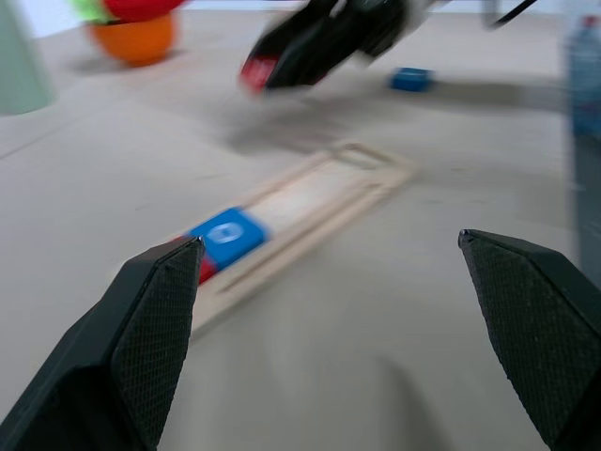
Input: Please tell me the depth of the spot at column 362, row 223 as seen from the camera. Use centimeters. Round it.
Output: Estimated at 20 centimeters.
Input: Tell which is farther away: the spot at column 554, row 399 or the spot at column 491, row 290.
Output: Looks like the spot at column 491, row 290.
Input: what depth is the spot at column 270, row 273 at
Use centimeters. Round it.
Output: 17 centimeters or so.
